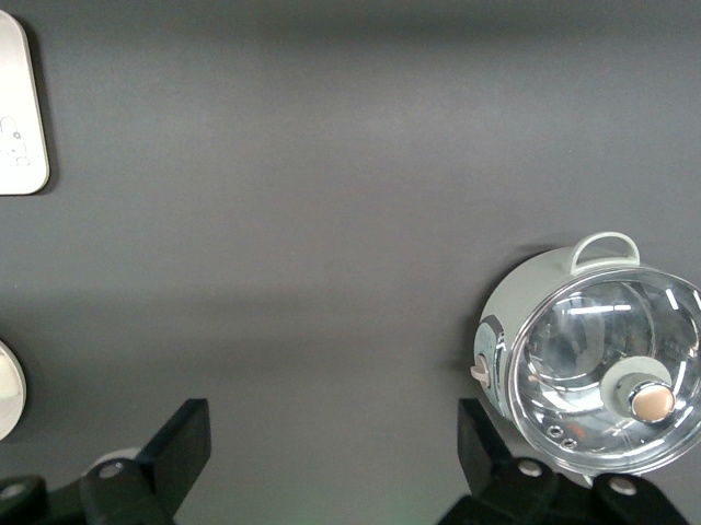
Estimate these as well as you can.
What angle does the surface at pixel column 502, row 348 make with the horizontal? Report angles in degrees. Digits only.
64
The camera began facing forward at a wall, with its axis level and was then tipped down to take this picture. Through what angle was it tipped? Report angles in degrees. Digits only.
79
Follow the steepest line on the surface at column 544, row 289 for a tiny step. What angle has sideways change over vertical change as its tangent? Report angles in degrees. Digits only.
8
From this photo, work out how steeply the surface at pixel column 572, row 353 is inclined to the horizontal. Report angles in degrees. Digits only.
16
